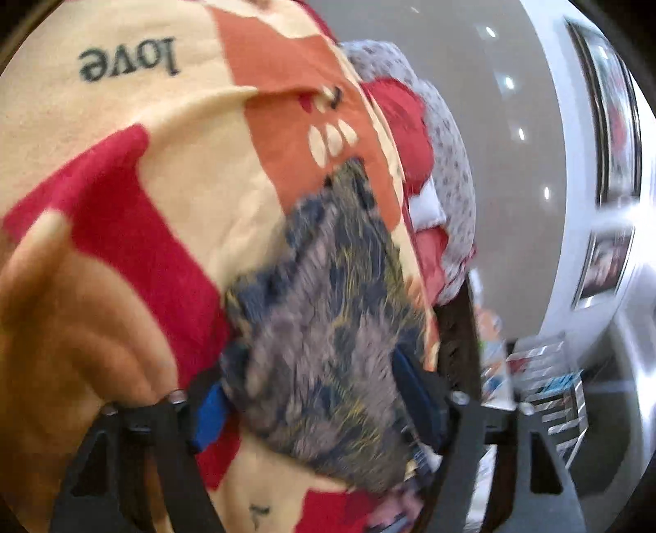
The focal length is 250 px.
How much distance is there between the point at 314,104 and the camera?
202mm

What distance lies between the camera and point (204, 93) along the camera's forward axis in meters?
0.082

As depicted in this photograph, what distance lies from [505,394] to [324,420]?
6.280 ft

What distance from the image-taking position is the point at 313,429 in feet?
0.408

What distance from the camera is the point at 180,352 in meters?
0.078

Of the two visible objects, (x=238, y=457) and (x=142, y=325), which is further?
(x=238, y=457)

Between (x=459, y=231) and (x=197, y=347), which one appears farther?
(x=459, y=231)

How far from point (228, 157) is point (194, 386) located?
0.107 metres

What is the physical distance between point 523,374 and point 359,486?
2.873 meters

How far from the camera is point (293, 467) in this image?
121mm

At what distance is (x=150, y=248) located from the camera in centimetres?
7.2

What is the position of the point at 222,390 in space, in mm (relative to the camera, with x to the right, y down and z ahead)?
(-40, 47, 81)

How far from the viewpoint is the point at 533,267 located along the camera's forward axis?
51.91 inches

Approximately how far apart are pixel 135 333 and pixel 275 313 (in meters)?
0.064

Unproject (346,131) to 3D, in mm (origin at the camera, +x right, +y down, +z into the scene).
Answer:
(23, -158, 263)

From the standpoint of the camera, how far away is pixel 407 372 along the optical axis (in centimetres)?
8.9

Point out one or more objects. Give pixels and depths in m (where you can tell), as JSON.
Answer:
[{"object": "patchwork bedspread", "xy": [123, 172], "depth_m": 0.054}, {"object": "navy floral garment", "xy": [328, 319]}]
